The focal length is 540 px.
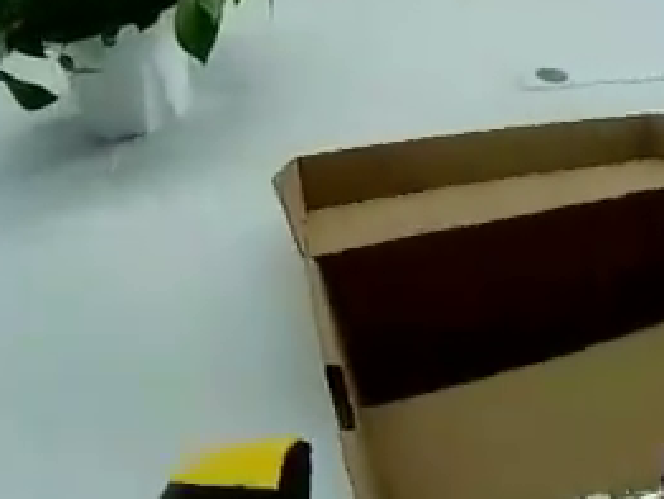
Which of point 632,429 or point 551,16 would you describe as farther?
point 551,16

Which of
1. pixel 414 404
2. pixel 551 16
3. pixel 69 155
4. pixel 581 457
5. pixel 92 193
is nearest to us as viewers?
pixel 581 457

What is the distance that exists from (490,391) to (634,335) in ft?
0.320

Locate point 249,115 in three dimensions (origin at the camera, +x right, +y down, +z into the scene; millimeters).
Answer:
(-93, -140, 563)

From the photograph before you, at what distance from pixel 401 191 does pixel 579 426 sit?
8.46 inches

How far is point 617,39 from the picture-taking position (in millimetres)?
643

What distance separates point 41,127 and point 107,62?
23.0cm

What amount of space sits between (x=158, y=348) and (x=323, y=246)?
0.154m

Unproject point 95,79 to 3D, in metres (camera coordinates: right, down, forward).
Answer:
(-0.258, -0.164, 0.502)

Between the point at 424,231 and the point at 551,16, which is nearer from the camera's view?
the point at 424,231

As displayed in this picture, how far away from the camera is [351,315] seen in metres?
0.261

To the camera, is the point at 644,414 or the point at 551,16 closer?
the point at 644,414

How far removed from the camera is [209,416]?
0.962ft

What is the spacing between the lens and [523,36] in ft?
2.188

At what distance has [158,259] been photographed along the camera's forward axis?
0.402 m

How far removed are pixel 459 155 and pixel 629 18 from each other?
0.586m

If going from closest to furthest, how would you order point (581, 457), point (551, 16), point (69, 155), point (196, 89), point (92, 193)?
point (581, 457)
point (92, 193)
point (69, 155)
point (196, 89)
point (551, 16)

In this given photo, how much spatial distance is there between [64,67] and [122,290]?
0.795 feet

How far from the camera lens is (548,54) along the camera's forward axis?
61.4cm

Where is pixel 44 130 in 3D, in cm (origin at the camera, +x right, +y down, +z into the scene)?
(-39.5, -14.1, 62.8)

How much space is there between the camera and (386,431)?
26.7 centimetres

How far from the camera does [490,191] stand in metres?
0.335

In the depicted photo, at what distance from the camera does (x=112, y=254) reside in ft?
1.366
